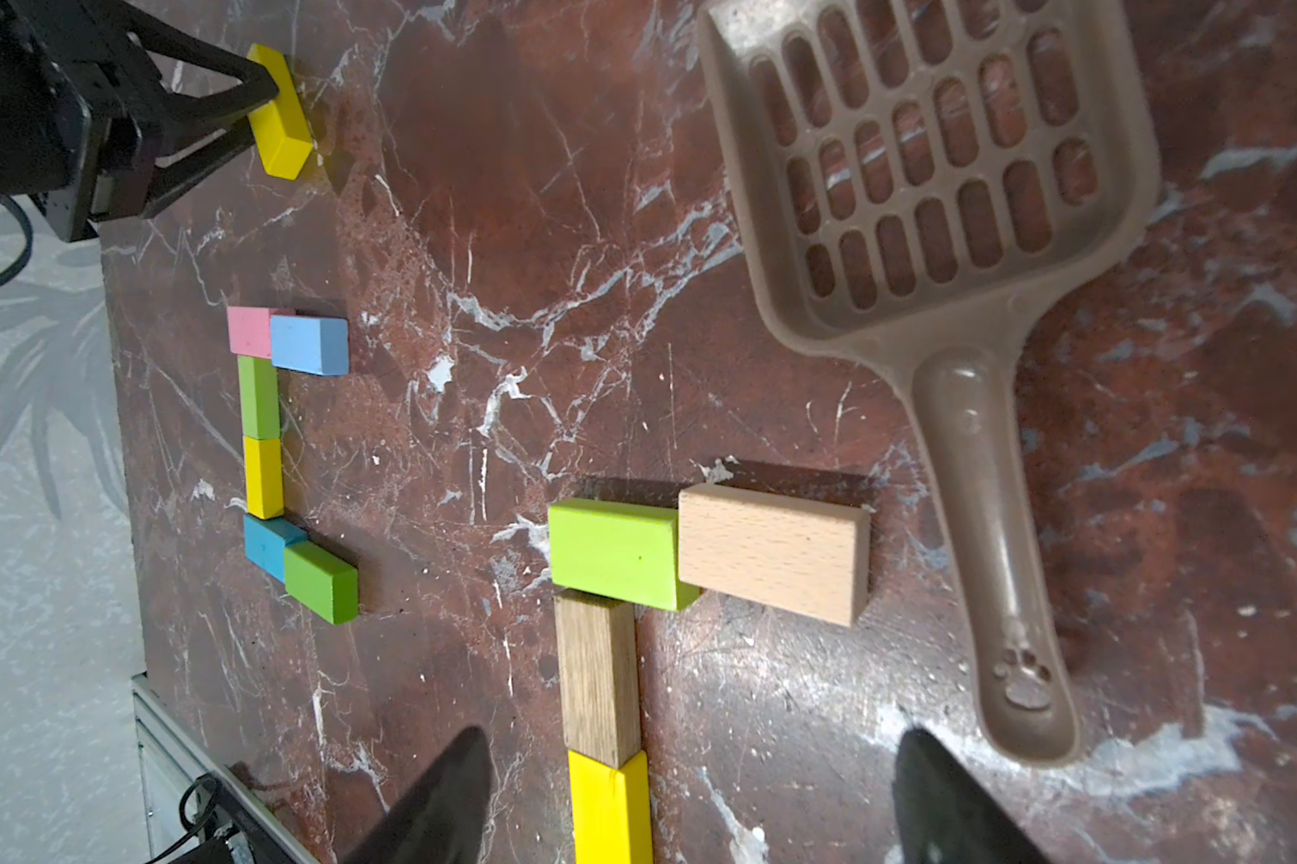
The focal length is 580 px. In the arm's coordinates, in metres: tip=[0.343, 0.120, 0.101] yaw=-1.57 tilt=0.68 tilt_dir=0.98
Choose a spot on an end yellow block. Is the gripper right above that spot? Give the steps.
End yellow block: at (608, 792)
Where the gripper would land: (856, 587)
Error right in the picture ≈ -0.092 m
Error up in the picture ≈ -0.097 m
Picture right, in the arm's axes = (cos(yaw), sin(yaw)) = (cos(-1.57), sin(-1.57)) = (0.001, -1.000)
Picture up, in the arm's axes = (-sin(yaw), cos(yaw)) = (1.000, 0.001)
Move = error right × picture right + error up × picture up = -0.092 × (0.001, -1.000) + (-0.097) × (1.000, 0.001) = (-0.097, 0.092) m
Goal = tip + move = (0.343, 0.120) + (-0.097, 0.092) = (0.246, 0.212) m
Distance to move = √((-0.097)² + 0.092²) = 0.134 m
Lined up (within 0.02 m)? 0.134 ≥ 0.02, so no
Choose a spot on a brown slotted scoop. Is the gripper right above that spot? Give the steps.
Brown slotted scoop: at (917, 47)
Where the gripper would land: (856, 587)
Error right in the picture ≈ 0.009 m
Error up in the picture ≈ 0.134 m
Picture right, in the arm's axes = (cos(yaw), sin(yaw)) = (cos(-1.57), sin(-1.57)) = (0.001, -1.000)
Picture up, in the arm's axes = (-sin(yaw), cos(yaw)) = (1.000, 0.001)
Move = error right × picture right + error up × picture up = 0.009 × (0.001, -1.000) + 0.134 × (1.000, 0.001) = (0.134, -0.009) m
Goal = tip + move = (0.343, 0.120) + (0.134, -0.009) = (0.477, 0.111) m
Distance to move = √(0.134² + (-0.009)²) = 0.134 m
Lined up (within 0.02 m)? 0.134 ≥ 0.02, so no
